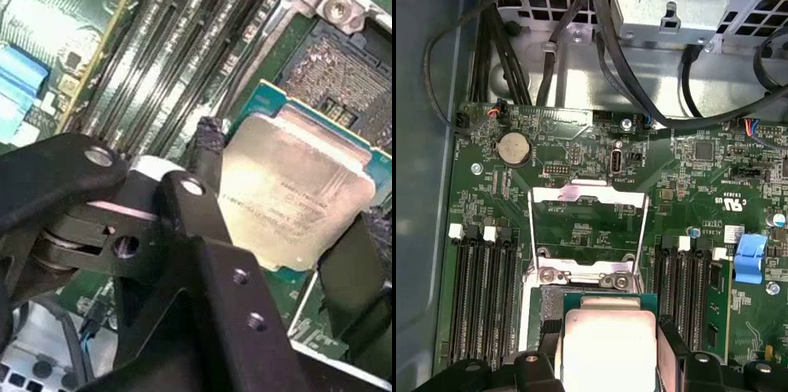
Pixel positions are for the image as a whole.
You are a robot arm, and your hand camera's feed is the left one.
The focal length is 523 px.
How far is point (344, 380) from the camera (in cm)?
8.7
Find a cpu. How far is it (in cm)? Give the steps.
Position in the image: (295, 194)
Opposite edges: (225, 149), (349, 224)
Apparent size = sqrt((349 - 225)**2 + (224 - 149)**2) = 145 px
Physical size ~ 4.2 cm
Distance = focal length * physical size / apparent size = 523 * 4.2 / 145 = 15.1 cm
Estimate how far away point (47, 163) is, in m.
0.094
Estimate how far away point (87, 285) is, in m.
0.239
